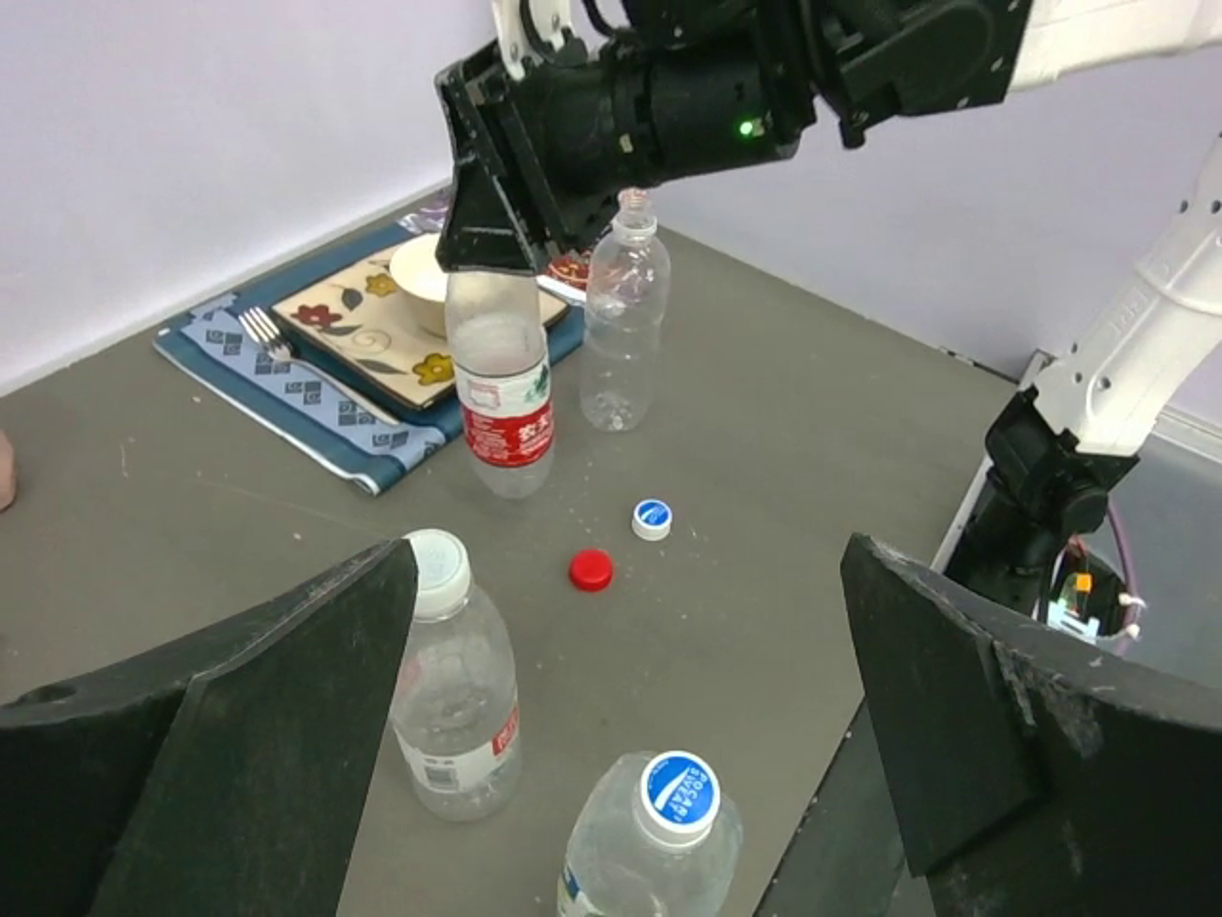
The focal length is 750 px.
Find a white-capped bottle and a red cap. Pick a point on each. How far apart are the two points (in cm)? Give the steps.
White-capped bottle: at (493, 325), depth ≈ 45.7 cm
Red cap: at (592, 568), depth ≈ 55.5 cm
Offset in the image plane ≈ 17.2 cm
Depth offset = 55.5 - 45.7 = 9.8 cm
Distance = √(offset in the image plane² + depth offset²) = √(17.2² + 9.8²) = 19.8 cm
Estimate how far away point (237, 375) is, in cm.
66.5
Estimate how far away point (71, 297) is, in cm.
67.0
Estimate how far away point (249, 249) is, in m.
0.798
